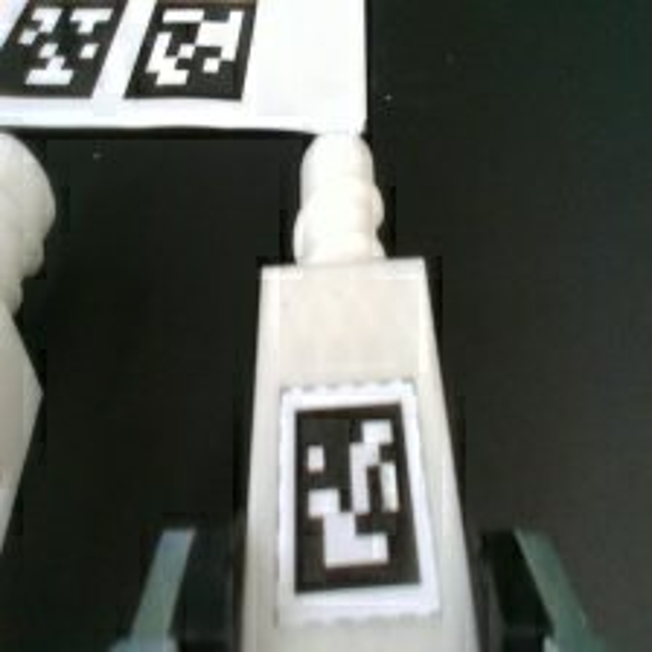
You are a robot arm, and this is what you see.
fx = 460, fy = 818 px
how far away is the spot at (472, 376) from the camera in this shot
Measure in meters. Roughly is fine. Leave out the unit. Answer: 0.13
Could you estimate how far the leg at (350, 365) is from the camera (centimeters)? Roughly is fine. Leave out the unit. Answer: 8
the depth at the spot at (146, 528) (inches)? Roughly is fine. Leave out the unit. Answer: 4
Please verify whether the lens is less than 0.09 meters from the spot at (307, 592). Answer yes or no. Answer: yes
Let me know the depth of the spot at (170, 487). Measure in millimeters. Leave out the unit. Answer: 115
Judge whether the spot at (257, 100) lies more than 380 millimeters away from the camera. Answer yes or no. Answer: no
